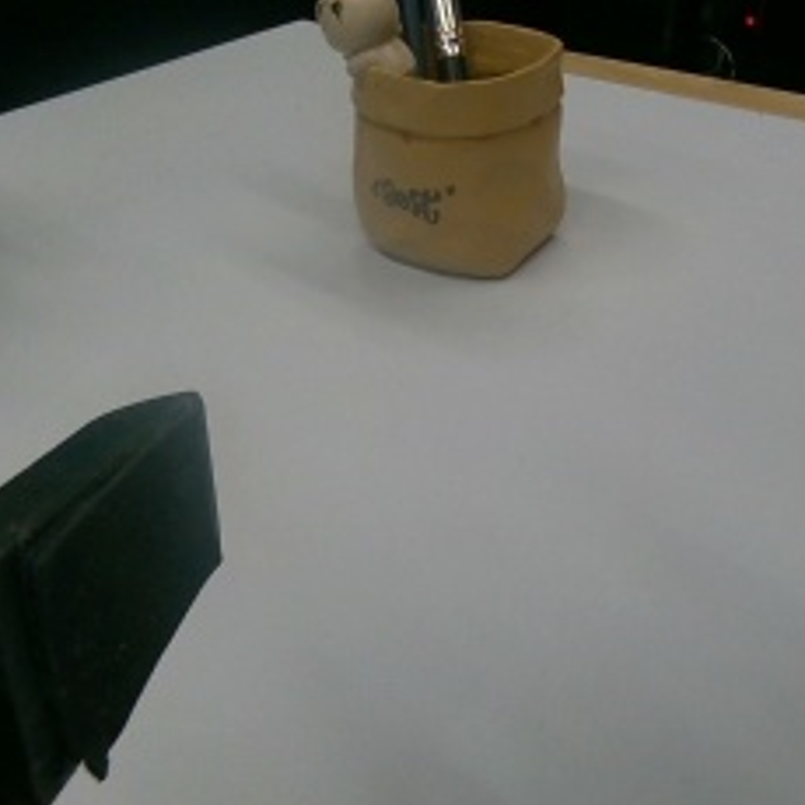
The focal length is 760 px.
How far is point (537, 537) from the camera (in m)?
0.199
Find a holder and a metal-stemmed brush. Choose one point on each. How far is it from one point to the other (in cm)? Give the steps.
Holder: at (456, 145), depth ≈ 26.2 cm
Metal-stemmed brush: at (432, 15), depth ≈ 26.9 cm
Difference across the image ≈ 4.9 cm
Depth difference = 26.9 - 26.2 = 0.7 cm
Total distance = √(difference across the image² + depth difference²) = √(4.9² + 0.7²) = 4.9 cm
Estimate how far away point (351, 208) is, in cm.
35.3
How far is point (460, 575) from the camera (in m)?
0.191
